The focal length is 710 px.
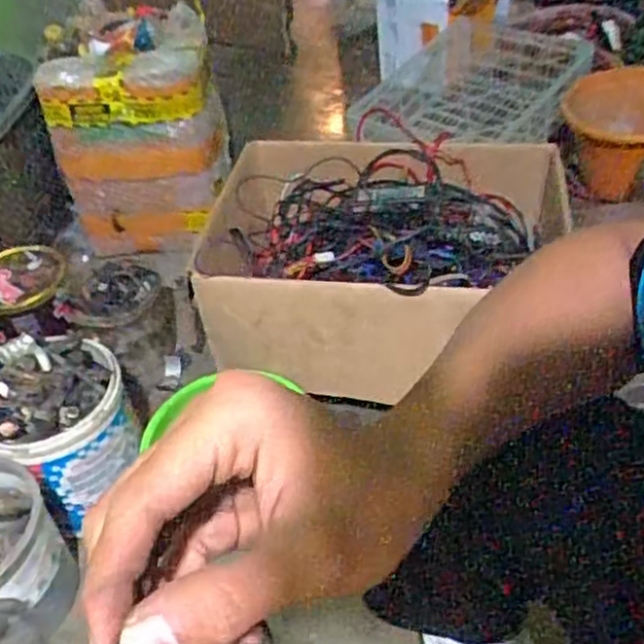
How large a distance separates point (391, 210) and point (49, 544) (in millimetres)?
580

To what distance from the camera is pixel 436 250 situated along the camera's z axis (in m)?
0.942

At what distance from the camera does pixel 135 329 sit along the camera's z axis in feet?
3.529

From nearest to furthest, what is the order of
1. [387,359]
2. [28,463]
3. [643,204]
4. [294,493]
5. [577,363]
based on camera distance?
[294,493]
[577,363]
[28,463]
[387,359]
[643,204]

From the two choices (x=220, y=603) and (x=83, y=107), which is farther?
(x=83, y=107)

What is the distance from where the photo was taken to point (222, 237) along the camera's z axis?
39.71 inches

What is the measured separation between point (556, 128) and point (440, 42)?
36.8 cm

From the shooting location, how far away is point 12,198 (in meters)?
1.191

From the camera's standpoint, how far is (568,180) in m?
1.115

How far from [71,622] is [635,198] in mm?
1036

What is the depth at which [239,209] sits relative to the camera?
40.07 inches

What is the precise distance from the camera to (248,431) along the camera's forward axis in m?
0.213

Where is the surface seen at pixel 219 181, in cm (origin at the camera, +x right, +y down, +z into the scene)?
(-18.2, -25.0, 125.9)

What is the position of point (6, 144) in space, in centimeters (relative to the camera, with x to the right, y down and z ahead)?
(-51.8, -29.1, 116.1)

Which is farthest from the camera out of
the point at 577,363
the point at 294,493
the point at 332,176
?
the point at 332,176

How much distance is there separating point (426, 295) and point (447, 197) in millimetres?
179

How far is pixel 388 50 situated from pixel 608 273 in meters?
1.379

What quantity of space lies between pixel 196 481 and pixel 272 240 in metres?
0.819

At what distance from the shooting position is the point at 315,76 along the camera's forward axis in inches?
68.63

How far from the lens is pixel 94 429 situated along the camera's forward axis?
81.1 cm

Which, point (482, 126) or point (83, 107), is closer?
point (83, 107)

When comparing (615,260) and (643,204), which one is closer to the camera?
(615,260)

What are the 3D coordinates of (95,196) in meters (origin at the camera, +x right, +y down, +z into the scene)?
(-0.403, -0.224, 1.261)
